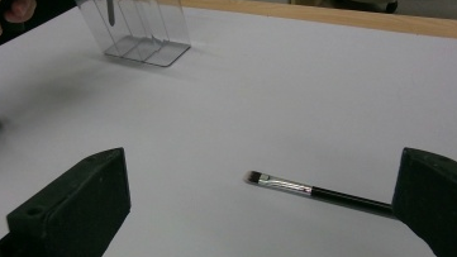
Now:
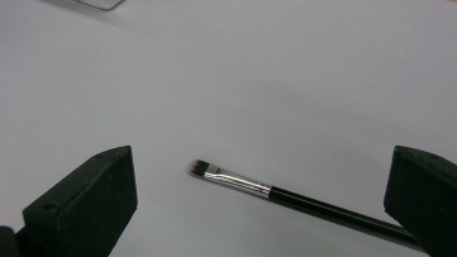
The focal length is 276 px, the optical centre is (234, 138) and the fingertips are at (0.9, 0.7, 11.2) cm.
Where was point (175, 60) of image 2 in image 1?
[223, 99]
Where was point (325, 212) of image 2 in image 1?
[359, 203]
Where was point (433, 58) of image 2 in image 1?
[438, 87]
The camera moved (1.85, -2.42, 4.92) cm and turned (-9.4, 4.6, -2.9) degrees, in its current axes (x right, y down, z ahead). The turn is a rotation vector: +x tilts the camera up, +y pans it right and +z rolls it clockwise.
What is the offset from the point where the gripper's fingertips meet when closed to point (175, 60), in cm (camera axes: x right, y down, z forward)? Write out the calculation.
Same point in image 1: (223, 99)
Lens distortion: small
With the camera's turn undone = (223, 99) rotated by (9.4, -4.6, 2.9) degrees = (203, 50)
Disparity in x = 203 - 175 = 28 px
Pixels from centre = 203 - 234 = -31 px
Depth = (focal length * move right - pixels from centre * move ahead) / disparity = (276 * 1.85 - (-31) * 4.92) / 28 = (510.6 - (-152.52)) / 28 = 663.12 / 28 = 23.7 cm
Right of the camera = (x - centre x) * depth / focal length = (175 - 234) * 23.7 / 276 = -5.1 cm
Down from the camera = (y - centre y) * depth / focal length = (60 - 138) * 23.7 / 276 = -6.7 cm
From the fingertips = (right, down, depth) - fingertips = (-5.1, -6.7, 23.7) - (0.9, 0.7, 11.2) = (-6.0, -7.4, 12.5) cm
If I closed now, would that point be between the fingertips? no
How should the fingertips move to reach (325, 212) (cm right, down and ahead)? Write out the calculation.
Same point in image 1: (359, 203)
Lens distortion: small
With the camera's turn undone = (359, 203) rotated by (9.4, -4.6, 2.9) degrees = (328, 161)
Disparity in y = 161 - 212 = -51 px
Pixels from centre = 161 - 138 = 23 px
Depth = (focal length * move down - pixels from centre * move ahead) / disparity = (276 * (-2.42) - 23 * 4.92) / (-51) = (-667.92 - 113.16) / (-51) = -781.08 / (-51) = 15.3 cm
Right of the camera = (x - centre x) * depth / focal length = (325 - 234) * 15.3 / 276 = 5.0 cm
Down from the camera = (y - centre y) * depth / focal length = (212 - 138) * 15.3 / 276 = 4.1 cm
From the fingertips = (right, down, depth) - fingertips = (5.0, 4.1, 15.3) - (0.9, 0.7, 11.2) = (4.1, 3.4, 4.1) cm
If I closed now, would that point be between the fingertips? no
